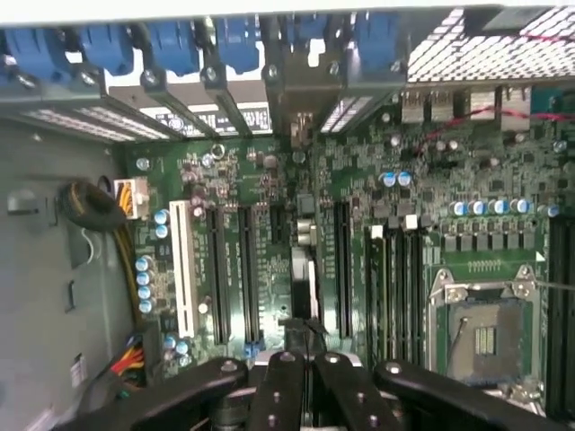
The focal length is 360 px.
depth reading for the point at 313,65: 0.12 metres.
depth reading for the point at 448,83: 0.19 metres.
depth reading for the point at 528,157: 0.23 metres.
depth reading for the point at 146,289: 0.23 metres.
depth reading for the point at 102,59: 0.11 metres.
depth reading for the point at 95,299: 0.20 metres.
